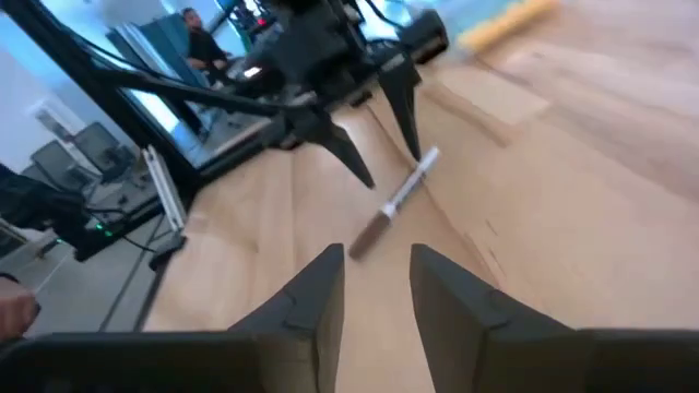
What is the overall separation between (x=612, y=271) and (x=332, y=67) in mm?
234

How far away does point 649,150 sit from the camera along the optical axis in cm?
22.8

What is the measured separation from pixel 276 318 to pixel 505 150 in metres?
0.286

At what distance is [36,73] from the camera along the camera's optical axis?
378.9cm

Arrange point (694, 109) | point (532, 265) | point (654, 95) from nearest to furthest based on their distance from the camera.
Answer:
point (532, 265) < point (694, 109) < point (654, 95)

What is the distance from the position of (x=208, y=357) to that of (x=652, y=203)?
0.826ft

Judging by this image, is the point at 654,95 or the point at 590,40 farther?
the point at 590,40

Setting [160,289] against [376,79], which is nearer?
[376,79]

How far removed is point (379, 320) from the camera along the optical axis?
0.236 m

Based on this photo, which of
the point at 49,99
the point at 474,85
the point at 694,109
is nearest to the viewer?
the point at 694,109

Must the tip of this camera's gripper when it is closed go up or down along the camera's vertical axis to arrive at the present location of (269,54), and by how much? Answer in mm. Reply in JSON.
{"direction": "up", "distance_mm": 126}

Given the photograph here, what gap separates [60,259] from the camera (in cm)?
382.8

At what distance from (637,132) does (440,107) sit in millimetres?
200

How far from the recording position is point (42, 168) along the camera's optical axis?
366.4cm

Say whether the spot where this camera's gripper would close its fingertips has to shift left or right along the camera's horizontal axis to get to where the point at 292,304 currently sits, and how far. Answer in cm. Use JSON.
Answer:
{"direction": "left", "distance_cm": 2.1}

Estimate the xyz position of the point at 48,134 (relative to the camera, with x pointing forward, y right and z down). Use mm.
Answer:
(3791, -3220, -682)

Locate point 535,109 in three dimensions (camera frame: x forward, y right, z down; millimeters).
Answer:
(319, 171, -80)

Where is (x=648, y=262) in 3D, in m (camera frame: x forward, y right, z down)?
(0.180, 0.154, 0.033)

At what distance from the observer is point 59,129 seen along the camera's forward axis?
3.854 meters

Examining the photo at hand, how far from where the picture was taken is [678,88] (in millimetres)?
253

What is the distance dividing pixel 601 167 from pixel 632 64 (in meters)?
0.130

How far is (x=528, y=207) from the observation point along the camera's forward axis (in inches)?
9.54

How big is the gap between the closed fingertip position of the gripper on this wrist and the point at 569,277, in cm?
14.3

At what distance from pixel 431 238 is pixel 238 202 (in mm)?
322

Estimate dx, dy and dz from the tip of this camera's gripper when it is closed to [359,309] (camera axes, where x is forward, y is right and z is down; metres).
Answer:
(0.143, -0.001, 0.061)

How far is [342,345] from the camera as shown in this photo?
0.237 m

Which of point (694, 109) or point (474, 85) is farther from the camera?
point (474, 85)
